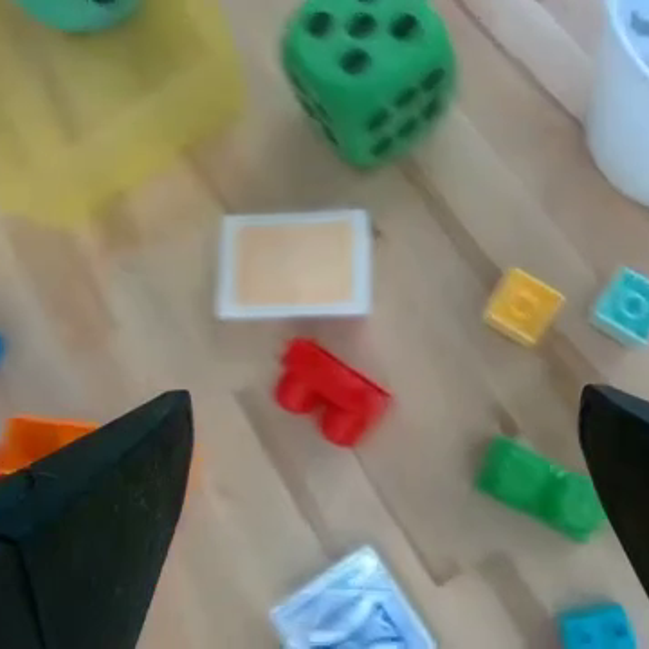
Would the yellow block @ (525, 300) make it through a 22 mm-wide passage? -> no
